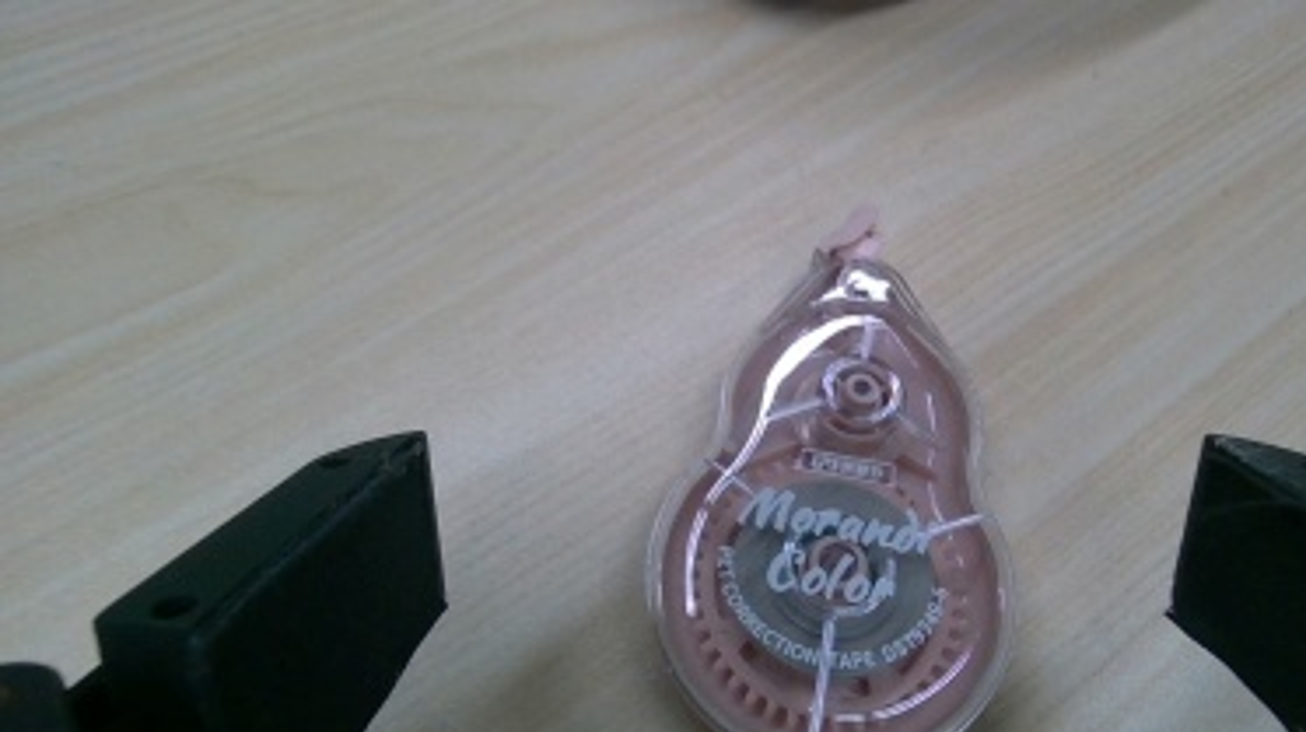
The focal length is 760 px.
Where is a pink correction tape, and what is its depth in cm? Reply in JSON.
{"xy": [831, 569], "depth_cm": 10.5}
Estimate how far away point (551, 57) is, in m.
0.173
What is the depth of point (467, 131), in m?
0.161
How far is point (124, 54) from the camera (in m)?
0.168
